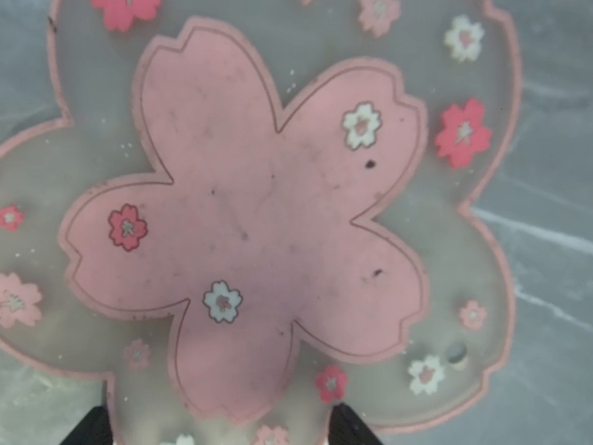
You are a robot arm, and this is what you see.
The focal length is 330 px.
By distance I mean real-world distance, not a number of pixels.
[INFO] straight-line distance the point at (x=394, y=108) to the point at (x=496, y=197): 3.9 cm
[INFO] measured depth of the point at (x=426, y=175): 10.1 cm
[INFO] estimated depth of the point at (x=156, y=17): 7.7 cm
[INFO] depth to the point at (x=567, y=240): 11.5 cm
